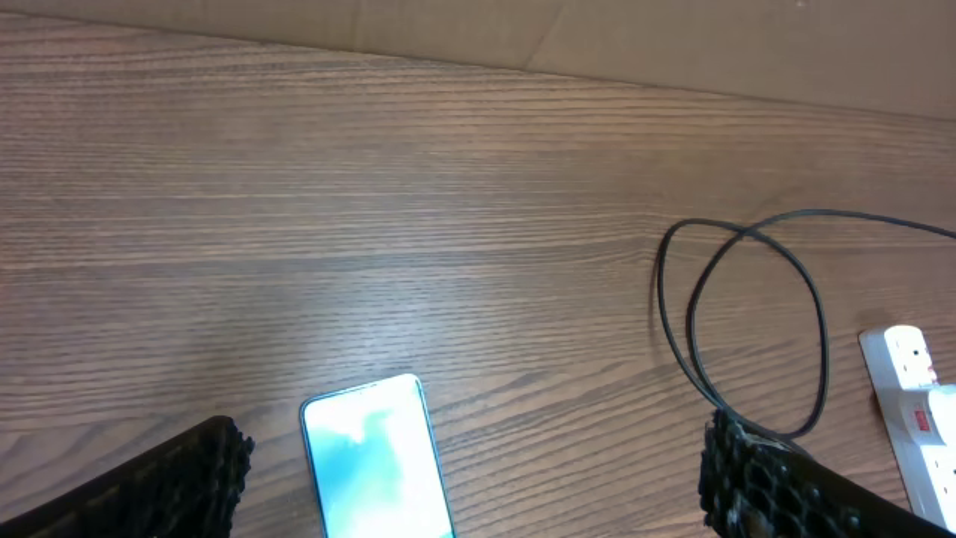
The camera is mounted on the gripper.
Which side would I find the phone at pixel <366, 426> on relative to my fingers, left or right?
Left
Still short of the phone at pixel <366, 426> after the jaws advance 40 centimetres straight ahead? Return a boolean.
False
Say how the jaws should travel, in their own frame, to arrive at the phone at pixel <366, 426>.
Left 7.0 centimetres, down 14.8 centimetres and forward 15.7 centimetres
